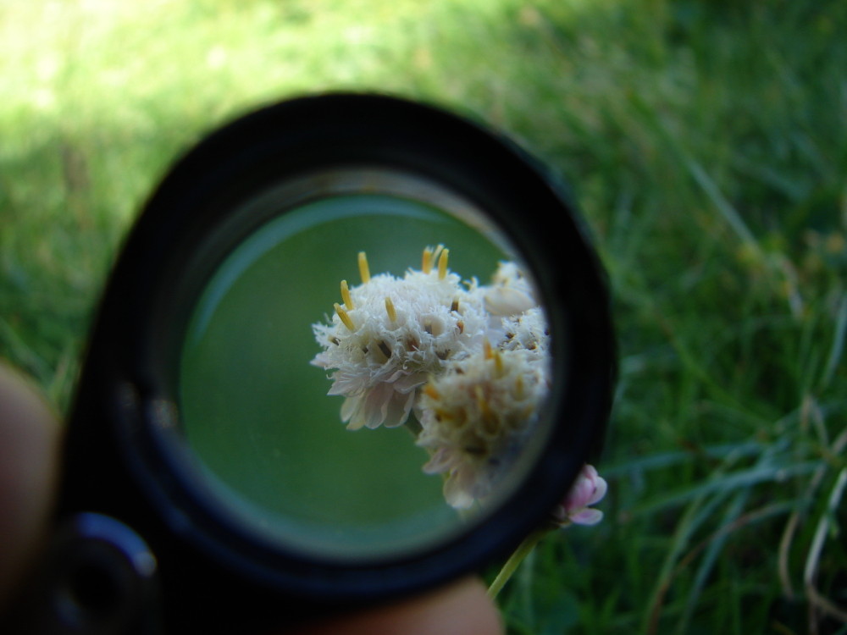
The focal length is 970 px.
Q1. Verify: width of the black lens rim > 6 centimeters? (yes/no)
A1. no

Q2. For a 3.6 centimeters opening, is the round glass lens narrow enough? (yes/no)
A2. yes

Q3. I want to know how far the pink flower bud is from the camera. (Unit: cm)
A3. 5.3

